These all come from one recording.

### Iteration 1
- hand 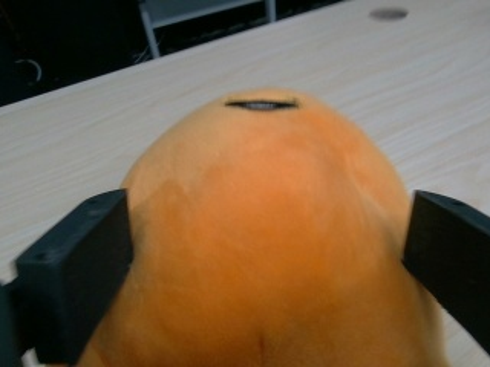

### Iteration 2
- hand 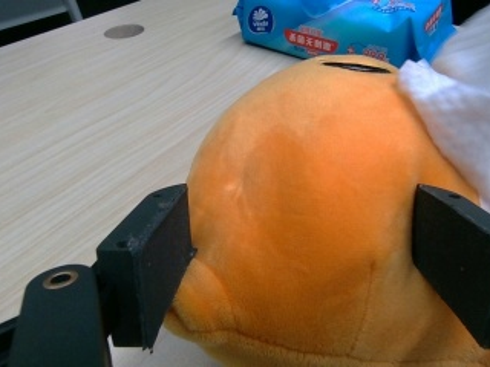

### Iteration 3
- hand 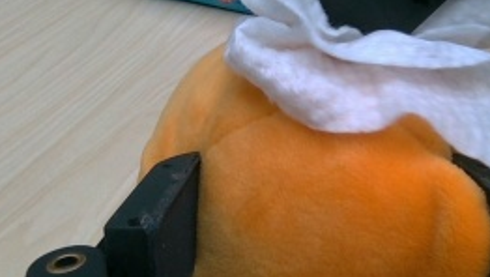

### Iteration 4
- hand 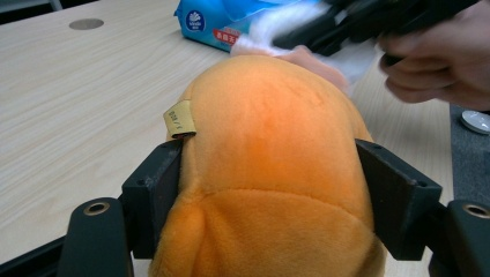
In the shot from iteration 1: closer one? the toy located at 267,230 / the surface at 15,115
the toy located at 267,230

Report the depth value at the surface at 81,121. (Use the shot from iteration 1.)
about 13.1in

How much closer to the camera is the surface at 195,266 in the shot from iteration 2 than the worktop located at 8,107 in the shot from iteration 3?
7.8in

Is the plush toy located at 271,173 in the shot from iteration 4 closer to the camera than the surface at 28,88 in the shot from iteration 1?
yes

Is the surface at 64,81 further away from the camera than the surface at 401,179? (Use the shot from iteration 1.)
yes

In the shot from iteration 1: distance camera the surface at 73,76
about 62.1in

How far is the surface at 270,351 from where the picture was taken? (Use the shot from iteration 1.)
about 3.2in

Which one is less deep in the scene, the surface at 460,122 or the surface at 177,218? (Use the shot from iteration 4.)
the surface at 177,218

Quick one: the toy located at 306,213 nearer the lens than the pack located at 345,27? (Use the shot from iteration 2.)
yes

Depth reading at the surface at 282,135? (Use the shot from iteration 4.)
about 3.0in

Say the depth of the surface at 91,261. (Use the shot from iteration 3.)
about 2.6in

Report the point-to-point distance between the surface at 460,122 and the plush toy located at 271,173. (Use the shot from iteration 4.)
about 65.7in

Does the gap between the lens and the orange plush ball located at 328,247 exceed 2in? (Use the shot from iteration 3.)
yes

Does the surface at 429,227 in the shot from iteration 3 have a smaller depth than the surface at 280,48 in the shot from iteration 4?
yes

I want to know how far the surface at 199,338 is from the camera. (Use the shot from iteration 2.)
about 3.4in

